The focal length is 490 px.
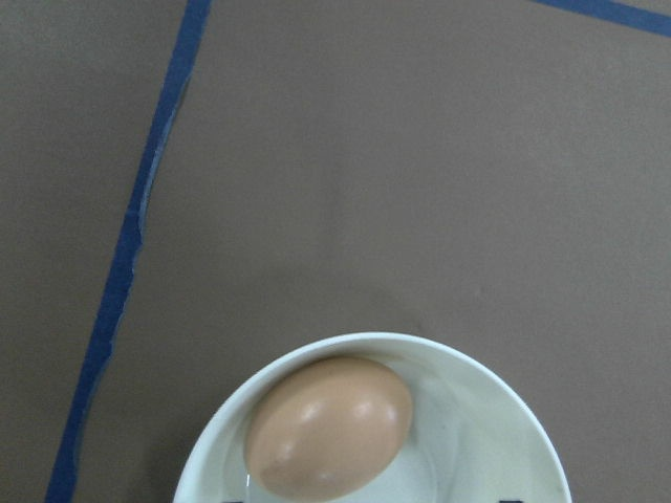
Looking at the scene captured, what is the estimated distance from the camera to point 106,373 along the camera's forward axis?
190 mm

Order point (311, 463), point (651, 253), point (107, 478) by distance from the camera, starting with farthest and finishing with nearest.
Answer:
point (651, 253) > point (107, 478) > point (311, 463)

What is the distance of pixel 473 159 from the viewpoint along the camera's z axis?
208 millimetres

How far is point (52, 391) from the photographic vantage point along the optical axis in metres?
0.19

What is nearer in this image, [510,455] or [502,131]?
[510,455]

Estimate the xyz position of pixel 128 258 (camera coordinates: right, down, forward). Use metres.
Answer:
(-0.083, 0.002, 0.195)

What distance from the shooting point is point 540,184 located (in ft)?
0.68

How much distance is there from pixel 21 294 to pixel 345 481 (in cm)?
14.3

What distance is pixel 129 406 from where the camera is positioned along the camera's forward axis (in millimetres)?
189

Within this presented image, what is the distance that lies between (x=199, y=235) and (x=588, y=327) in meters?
0.17

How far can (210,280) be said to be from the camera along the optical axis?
7.73 inches

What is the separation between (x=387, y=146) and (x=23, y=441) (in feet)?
0.61

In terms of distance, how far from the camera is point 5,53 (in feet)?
0.66

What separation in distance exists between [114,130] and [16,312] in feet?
0.27

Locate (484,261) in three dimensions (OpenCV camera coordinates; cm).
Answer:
(6.2, 0.3, 20.4)

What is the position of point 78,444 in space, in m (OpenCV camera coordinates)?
(-0.099, 0.073, 0.186)

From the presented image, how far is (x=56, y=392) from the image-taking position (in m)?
0.19

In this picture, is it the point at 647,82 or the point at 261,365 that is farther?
the point at 647,82

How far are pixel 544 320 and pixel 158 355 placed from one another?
157 millimetres

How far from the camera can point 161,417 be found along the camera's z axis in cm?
19.0

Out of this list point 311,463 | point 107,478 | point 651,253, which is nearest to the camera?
point 311,463

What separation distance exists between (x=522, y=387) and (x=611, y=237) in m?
0.07
